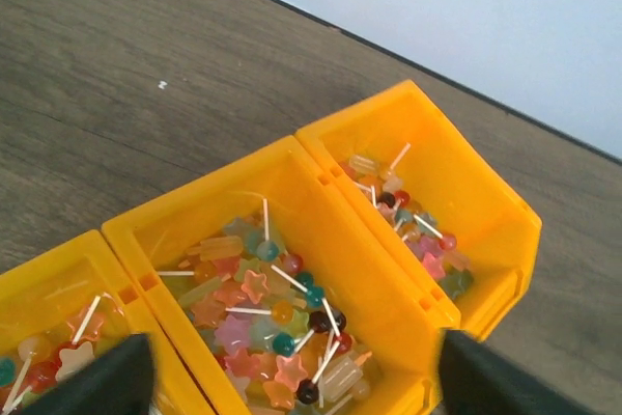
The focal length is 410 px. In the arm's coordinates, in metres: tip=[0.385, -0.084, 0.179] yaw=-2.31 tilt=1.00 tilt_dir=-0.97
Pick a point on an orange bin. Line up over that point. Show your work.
Orange bin: pixel (446, 175)
Where the gripper would land: (228, 393)
Gap right in the picture ≈ 0.160 m
Gap up in the picture ≈ 0.158 m
Picture right, in the arm's axes = (cos(yaw), sin(yaw)) = (cos(-2.31), sin(-2.31)) = (-0.674, -0.739)
Picture up, in the arm's axes = (-sin(yaw), cos(yaw)) = (0.739, -0.674)
Move = gap right × picture right + gap up × picture up = 0.160 × (-0.674, -0.739) + 0.158 × (0.739, -0.674) = (0.009, -0.225) m
Goal = tip + move = (0.385, -0.084) + (0.009, -0.225) = (0.394, -0.309) m
Distance to move = √(0.009² + (-0.225)²) = 0.225 m
Lined up already (within 0.02 m)? 0.225 ≥ 0.02, so no
